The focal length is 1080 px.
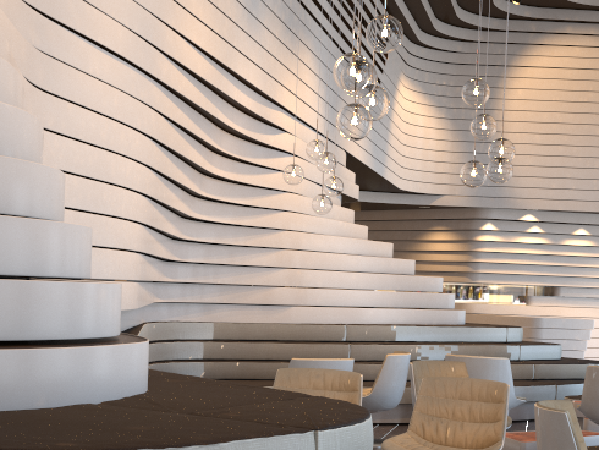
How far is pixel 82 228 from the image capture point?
3432 mm

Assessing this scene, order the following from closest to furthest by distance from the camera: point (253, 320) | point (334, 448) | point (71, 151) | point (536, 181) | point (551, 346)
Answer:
1. point (334, 448)
2. point (71, 151)
3. point (253, 320)
4. point (551, 346)
5. point (536, 181)

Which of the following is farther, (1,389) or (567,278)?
(567,278)

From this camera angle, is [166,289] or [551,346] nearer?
[166,289]

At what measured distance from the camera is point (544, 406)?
490cm

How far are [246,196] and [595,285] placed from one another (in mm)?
11121

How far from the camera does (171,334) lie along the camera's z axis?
9624mm

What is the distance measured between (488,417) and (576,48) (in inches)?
519

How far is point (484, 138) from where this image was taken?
697cm

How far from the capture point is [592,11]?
1805cm

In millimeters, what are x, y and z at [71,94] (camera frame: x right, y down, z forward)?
(-1161, -655, 5606)

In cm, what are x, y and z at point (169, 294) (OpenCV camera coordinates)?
(-114, 61, 947)

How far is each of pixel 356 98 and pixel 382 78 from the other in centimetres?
1023

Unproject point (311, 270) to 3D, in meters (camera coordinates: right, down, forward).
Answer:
(0.11, 0.45, 10.58)

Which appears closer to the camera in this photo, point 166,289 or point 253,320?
point 166,289

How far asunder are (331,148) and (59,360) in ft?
30.6

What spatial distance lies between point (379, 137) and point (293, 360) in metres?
8.00

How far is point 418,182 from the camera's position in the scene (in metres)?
17.9

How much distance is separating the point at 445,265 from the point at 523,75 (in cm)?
348

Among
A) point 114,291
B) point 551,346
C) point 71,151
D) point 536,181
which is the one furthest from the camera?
point 536,181

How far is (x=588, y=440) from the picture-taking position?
22.7 feet

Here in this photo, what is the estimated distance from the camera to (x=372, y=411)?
866 centimetres

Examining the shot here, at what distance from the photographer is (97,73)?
5942mm
